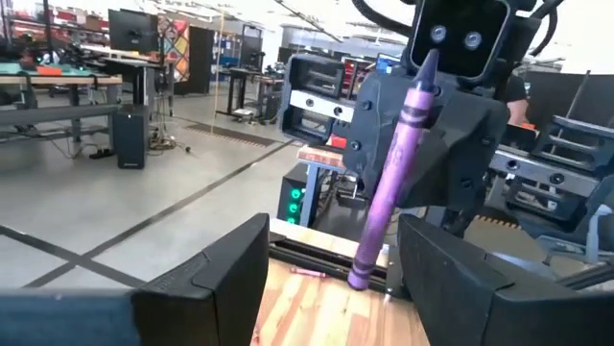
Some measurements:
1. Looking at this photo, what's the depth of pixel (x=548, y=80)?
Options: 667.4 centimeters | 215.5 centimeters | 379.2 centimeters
379.2 centimeters
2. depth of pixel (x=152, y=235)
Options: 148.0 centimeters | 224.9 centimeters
224.9 centimeters
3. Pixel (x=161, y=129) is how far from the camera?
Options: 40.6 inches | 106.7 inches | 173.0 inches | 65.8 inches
173.0 inches
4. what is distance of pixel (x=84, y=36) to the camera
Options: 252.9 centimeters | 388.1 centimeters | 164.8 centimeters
388.1 centimeters
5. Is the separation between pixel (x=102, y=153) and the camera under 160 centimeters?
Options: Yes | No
No
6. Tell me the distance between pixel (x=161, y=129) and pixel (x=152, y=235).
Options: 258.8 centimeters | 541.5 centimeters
258.8 centimeters
